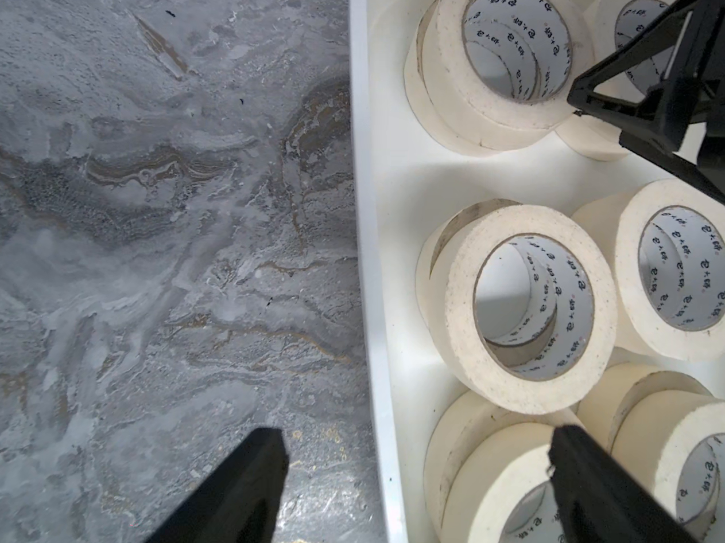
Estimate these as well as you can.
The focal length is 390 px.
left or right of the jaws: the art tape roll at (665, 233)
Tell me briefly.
Right, as far as I can tell.
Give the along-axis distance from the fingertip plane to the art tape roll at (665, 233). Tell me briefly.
Approximately 0.205 m.
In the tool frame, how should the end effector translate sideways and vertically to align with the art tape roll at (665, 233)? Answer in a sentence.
Shift 0.193 m to the right and 0.047 m down.
